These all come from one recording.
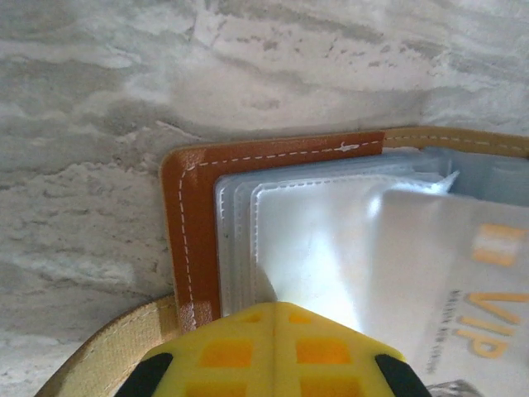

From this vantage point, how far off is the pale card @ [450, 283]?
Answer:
0.082 meters.
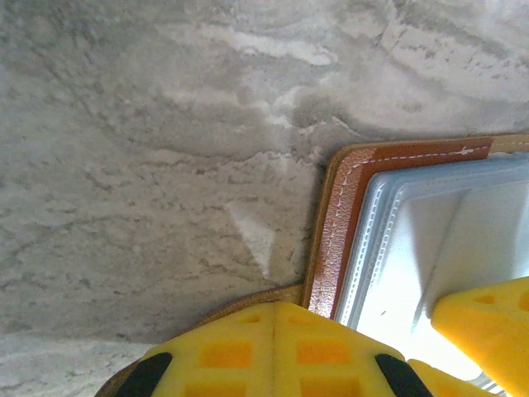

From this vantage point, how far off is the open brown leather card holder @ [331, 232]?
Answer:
0.082 meters.
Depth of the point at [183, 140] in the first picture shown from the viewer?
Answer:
0.070 meters.
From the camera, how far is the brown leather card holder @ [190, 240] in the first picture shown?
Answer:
0.076 meters.
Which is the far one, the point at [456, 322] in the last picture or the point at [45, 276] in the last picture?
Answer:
The point at [456, 322] in the last picture.
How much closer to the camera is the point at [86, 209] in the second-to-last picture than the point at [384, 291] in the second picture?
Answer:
0.030 meters.
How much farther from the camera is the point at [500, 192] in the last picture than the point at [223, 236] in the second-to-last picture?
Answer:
0.025 meters.
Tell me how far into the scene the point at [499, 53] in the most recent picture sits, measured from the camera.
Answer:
0.084 meters.
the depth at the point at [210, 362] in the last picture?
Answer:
0.061 meters.
